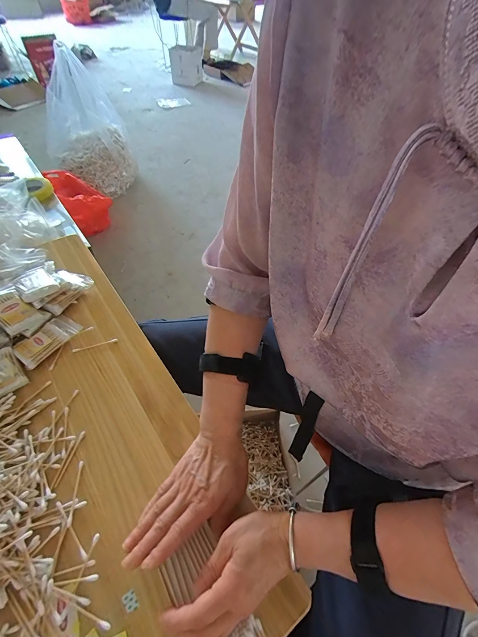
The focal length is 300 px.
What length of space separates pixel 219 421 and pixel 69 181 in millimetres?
1519

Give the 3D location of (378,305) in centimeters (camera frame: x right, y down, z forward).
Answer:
(9.5, -0.9, 20.3)

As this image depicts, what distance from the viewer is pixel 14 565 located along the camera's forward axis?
0.312 meters

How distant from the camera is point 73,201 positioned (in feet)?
4.129

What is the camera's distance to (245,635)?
11.56 inches

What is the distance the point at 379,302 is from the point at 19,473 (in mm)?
438

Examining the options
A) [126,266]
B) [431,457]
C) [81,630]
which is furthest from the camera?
[126,266]

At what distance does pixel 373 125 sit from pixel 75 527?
1.550 ft

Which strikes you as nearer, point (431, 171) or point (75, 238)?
point (431, 171)

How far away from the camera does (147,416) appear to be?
436mm

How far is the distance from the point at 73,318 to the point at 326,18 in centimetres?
51.8

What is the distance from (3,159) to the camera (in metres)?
1.051

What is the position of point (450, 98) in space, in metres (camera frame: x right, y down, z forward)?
(0.092, -0.096, 0.130)

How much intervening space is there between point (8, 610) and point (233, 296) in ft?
1.301

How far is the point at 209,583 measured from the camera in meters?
0.287

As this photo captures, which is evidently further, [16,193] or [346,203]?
[16,193]

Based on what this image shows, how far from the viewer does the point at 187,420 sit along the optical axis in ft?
1.422

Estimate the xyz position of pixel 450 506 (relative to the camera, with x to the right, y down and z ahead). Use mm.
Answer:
(181, 160, 254)

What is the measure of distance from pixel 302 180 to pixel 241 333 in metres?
0.185

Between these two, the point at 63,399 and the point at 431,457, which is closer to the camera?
the point at 431,457

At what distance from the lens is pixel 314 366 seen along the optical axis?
0.311m

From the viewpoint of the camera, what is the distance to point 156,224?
1464 mm

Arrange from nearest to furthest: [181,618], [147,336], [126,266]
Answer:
1. [181,618]
2. [147,336]
3. [126,266]
